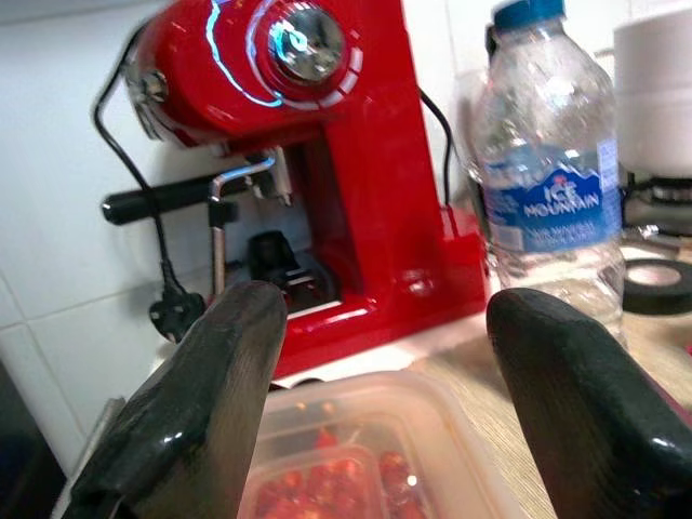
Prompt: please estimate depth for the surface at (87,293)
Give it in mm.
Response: The surface at (87,293) is at a depth of 498 millimetres.

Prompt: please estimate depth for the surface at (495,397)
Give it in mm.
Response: The surface at (495,397) is at a depth of 277 millimetres.

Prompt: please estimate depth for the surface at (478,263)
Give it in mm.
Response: The surface at (478,263) is at a depth of 376 millimetres.

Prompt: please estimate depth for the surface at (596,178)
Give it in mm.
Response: The surface at (596,178) is at a depth of 201 millimetres.

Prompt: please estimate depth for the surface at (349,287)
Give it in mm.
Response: The surface at (349,287) is at a depth of 390 millimetres.

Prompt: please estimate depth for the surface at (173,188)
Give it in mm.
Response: The surface at (173,188) is at a depth of 389 millimetres.

